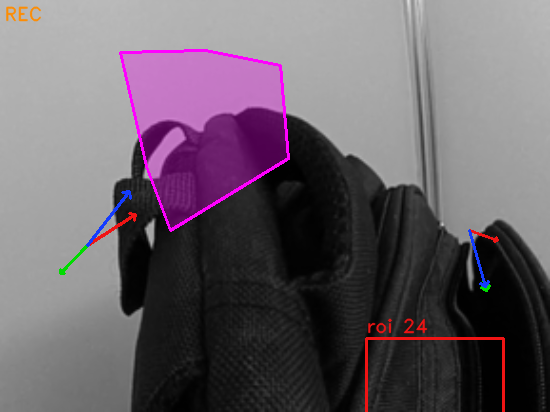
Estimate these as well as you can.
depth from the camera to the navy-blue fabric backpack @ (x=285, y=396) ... 65 millimetres
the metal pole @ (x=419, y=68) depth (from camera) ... 839 millimetres
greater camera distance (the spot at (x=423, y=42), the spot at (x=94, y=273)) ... the spot at (x=423, y=42)
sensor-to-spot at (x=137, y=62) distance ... 552 millimetres
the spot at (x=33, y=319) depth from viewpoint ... 512 millimetres
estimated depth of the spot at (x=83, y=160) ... 531 millimetres
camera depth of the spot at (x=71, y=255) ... 535 millimetres
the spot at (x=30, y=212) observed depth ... 500 millimetres
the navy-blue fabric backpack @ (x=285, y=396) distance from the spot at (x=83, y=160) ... 524 millimetres
